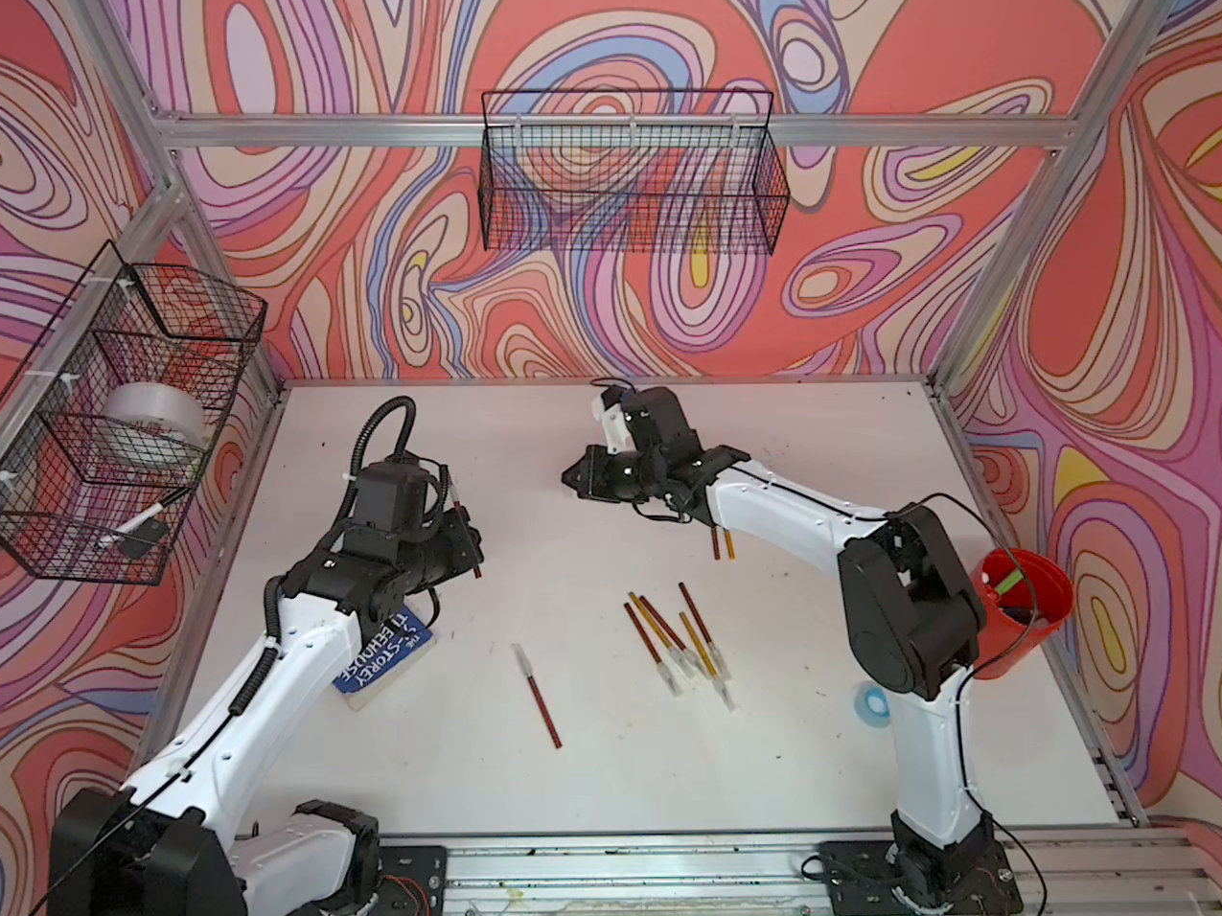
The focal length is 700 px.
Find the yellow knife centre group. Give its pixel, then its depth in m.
(632, 596), 0.967 m
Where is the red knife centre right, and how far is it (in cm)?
(719, 659), 90.6 cm
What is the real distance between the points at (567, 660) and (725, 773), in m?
0.230
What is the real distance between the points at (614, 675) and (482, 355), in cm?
60.2
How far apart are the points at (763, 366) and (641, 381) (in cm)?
21.9
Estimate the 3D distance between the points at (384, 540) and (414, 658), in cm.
33.8
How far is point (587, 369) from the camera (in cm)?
125.3
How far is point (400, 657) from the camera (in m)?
0.885
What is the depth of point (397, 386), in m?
1.264
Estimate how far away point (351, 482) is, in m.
0.627
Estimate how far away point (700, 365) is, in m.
1.251
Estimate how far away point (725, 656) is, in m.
0.915
